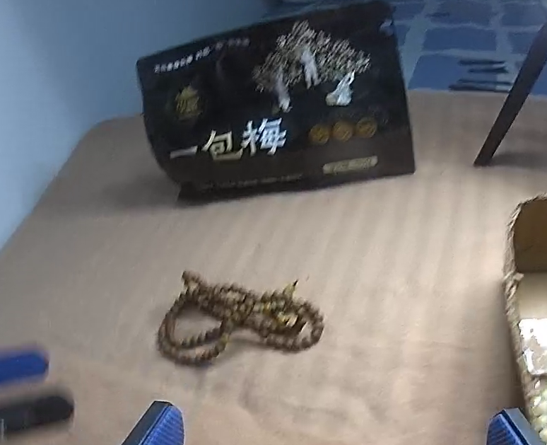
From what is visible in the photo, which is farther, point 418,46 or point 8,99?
point 418,46

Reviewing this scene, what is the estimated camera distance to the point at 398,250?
1.019 feet

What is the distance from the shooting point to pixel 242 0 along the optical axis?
99.4 cm

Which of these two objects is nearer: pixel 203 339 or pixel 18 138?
pixel 203 339

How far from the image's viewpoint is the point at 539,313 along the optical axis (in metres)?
0.23

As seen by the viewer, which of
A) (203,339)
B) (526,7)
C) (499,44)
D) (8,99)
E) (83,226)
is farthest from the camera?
(526,7)

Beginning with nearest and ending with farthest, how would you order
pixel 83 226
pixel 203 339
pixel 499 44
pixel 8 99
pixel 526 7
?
pixel 203 339, pixel 83 226, pixel 8 99, pixel 499 44, pixel 526 7

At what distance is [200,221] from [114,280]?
9.9cm

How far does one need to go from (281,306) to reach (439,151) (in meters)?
0.22

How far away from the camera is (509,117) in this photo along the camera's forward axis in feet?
1.04

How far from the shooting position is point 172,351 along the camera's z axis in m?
0.30

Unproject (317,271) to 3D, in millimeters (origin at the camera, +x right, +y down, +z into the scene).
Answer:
(33, 36, 319)

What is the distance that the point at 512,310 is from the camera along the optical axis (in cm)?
17.5

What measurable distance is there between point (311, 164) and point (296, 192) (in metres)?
0.03

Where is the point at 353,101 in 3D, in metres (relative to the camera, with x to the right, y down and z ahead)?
(0.063, -0.101, 0.346)

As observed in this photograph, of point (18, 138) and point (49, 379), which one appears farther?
point (18, 138)

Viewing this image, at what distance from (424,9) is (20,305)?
2.794 ft

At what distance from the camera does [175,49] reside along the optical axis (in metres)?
0.37

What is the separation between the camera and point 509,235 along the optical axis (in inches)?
8.12

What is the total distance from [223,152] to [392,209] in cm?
15.6

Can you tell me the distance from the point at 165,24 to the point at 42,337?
2.147 ft

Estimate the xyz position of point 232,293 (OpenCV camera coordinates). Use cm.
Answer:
(-3.0, 5.0, 31.0)

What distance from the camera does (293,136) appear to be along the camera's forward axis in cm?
36.8
